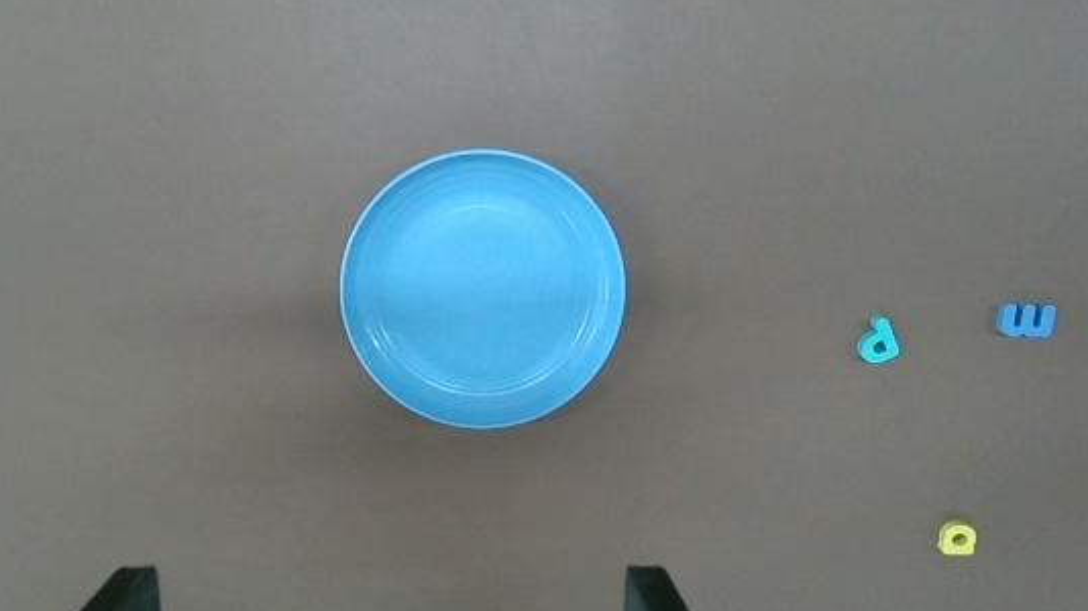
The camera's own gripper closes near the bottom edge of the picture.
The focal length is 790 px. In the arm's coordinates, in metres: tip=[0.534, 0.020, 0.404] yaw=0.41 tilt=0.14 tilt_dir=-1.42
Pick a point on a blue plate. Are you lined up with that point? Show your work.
Blue plate: pixel (481, 286)
Where the gripper would land: (450, 245)
Offset right in the picture: about 0.021 m
Offset up in the picture: about -0.030 m
Picture right, in the arm's axes = (cos(yaw), sin(yaw)) = (cos(0.41), sin(0.41)) = (0.917, 0.399)
Picture up, in the arm's axes = (-sin(yaw), cos(yaw)) = (-0.399, 0.917)
Move = offset right * picture right + offset up * picture up = 0.021 * (0.917, 0.399) + (-0.030) * (-0.399, 0.917) = (0.031, -0.019) m
Target = tip + move = (0.534, 0.020) + (0.031, -0.019) = (0.565, 0.001) m
Distance to move = sqrt(0.031^2 + (-0.019)^2) = 0.036 m
Lined up (within 0.02 m)? 0.036 >= 0.02, so no
